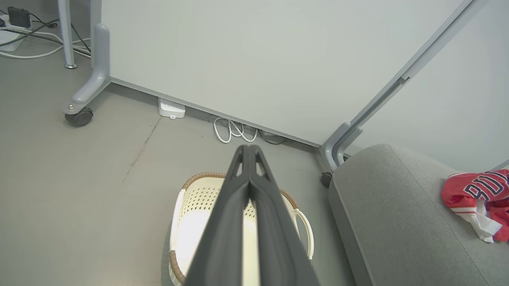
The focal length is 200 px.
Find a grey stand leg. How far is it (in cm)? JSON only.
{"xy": [73, 108], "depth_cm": 51.5}
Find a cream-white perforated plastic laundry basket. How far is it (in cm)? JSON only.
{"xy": [202, 186], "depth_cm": 46.0}
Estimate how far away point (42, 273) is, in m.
0.323
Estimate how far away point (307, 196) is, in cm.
76.6
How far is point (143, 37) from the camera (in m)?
0.572
